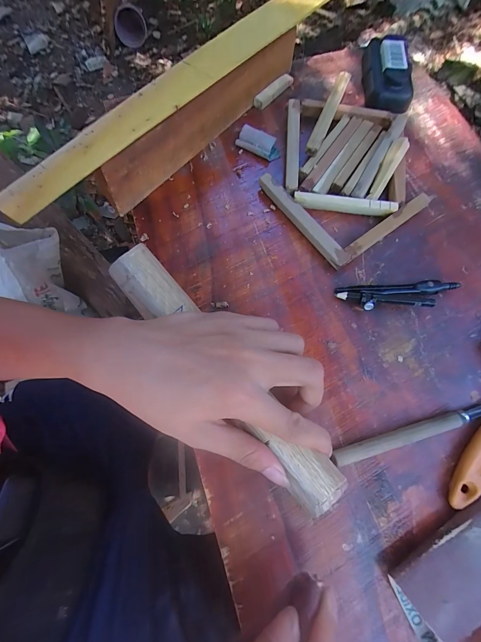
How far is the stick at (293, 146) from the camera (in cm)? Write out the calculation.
Opposite edges: (294, 99), (291, 193)
True span ≈ 10.3 cm
Apparent span = √((294 − 291)² + (193 − 99)²) = 94 px
Focal length ≈ 280 px
Depth = focal length × true span ÷ apparent span = 280 × 10.3 ÷ 94 = 30.7 cm
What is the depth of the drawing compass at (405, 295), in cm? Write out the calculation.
Opposite edges: (333, 294), (460, 286)
True span ≈ 11.3 cm
Apparent span = √((460 − 333)² + (294 − 286)²) = 127 px
Depth = focal length × true span ÷ apparent span = 280 × 11.3 ÷ 127 = 24.9 cm
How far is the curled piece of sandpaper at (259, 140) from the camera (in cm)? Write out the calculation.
Opposite edges: (238, 135), (279, 153)
True span ≈ 4.9 cm
Apparent span = √((279 − 238)² + (153 − 135)²) = 45 px
Depth = focal length × true span ÷ apparent span = 280 × 4.9 ÷ 45 = 30.5 cm
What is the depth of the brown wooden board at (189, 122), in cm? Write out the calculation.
Opposite edges: (105, 197), (295, 35)
True span ≈ 26.2 cm
Apparent span = √((295 − 105)² + (197 − 35)²) = 250 px
Depth = focal length × true span ÷ apparent span = 280 × 26.2 ÷ 250 = 29.3 cm
